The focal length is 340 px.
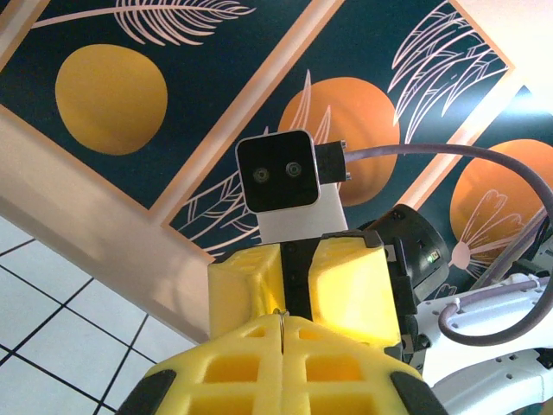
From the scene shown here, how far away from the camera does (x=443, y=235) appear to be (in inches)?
26.47

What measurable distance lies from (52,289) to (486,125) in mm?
761

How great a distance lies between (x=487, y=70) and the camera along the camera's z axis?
2.025ft

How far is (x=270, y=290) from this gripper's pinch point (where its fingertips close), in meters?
0.03

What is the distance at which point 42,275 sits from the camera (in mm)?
450

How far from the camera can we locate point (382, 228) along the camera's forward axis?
0.26 m

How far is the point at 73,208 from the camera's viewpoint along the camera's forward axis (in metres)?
0.58

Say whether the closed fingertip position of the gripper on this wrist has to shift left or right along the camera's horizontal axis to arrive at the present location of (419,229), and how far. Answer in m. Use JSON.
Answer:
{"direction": "right", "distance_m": 0.103}

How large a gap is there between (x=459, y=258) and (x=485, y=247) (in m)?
0.06

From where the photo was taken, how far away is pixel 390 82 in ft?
1.98

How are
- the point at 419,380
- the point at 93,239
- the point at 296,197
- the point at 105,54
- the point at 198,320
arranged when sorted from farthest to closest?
the point at 198,320 → the point at 93,239 → the point at 105,54 → the point at 296,197 → the point at 419,380

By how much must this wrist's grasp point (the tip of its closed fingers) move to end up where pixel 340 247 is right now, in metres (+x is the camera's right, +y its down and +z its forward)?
(0.024, -0.019, 0.039)

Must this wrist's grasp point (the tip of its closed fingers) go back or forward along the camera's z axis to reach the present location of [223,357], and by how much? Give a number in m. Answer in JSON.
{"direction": "back", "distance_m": 0.022}

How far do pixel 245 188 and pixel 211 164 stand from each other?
0.43 m

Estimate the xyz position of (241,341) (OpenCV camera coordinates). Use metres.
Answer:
(-0.007, 0.029, 0.076)

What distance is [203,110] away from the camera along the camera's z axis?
57.9cm

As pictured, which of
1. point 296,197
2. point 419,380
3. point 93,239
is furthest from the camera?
point 93,239

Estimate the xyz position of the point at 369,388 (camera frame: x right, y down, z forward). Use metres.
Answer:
(0.016, 0.031, 0.059)

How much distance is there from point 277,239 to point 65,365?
0.31 m

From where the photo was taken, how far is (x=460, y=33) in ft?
1.97

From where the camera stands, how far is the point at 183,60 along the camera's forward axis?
0.56m

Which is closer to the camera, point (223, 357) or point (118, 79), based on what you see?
point (223, 357)

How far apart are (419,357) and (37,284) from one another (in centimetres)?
44.6

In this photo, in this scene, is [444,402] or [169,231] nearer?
[444,402]

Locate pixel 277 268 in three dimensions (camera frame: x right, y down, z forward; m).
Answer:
(0.001, 0.024, 0.140)

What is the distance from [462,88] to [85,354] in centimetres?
72.0

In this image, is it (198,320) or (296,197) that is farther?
(198,320)
